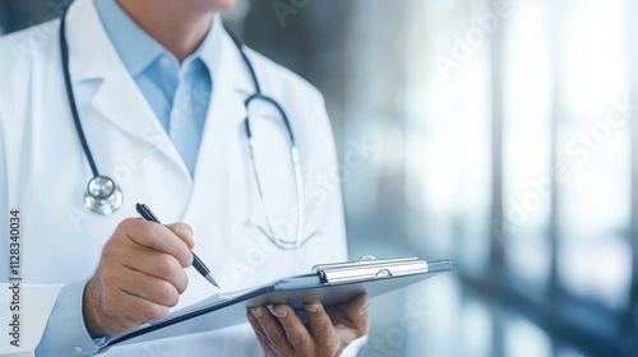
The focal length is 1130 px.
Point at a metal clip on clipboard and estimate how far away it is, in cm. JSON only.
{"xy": [369, 269], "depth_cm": 98.5}
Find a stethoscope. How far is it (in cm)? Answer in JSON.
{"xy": [111, 191], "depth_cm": 105.4}
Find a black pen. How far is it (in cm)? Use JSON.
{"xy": [195, 258], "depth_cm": 98.2}
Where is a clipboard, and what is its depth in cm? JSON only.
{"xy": [291, 295], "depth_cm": 95.4}
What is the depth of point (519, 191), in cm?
128.8
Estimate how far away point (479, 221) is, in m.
1.264
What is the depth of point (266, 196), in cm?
115.5
